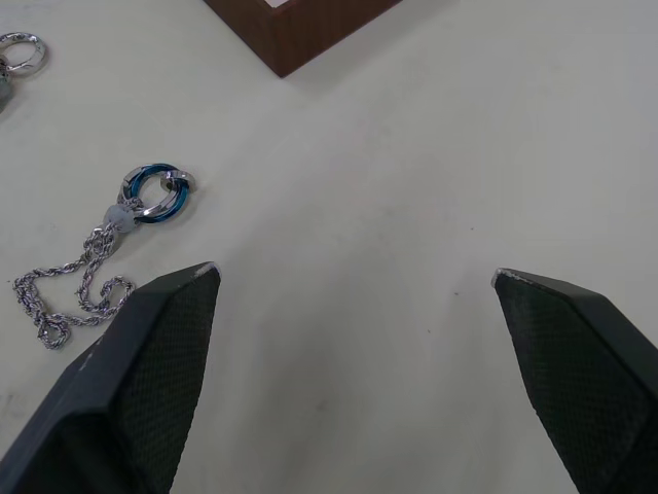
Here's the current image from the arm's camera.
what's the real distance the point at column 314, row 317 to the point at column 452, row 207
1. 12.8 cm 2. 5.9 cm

2.

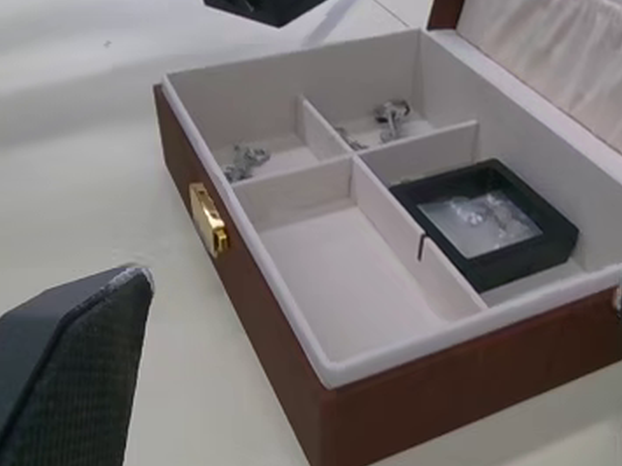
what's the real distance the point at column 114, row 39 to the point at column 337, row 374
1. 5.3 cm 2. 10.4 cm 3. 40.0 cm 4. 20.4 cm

3.

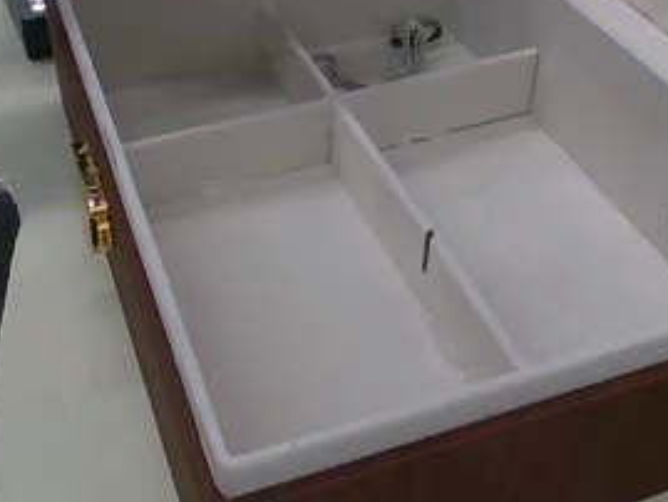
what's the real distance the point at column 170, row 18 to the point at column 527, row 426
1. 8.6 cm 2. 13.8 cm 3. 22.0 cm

3.

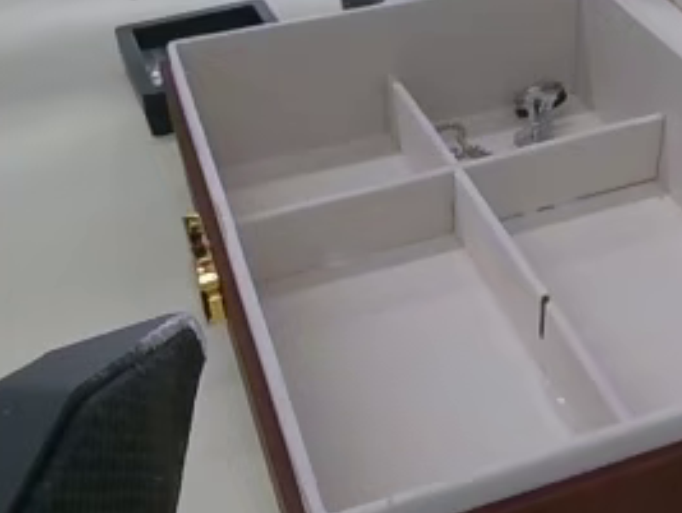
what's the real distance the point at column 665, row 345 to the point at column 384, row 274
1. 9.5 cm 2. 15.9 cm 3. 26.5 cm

1.

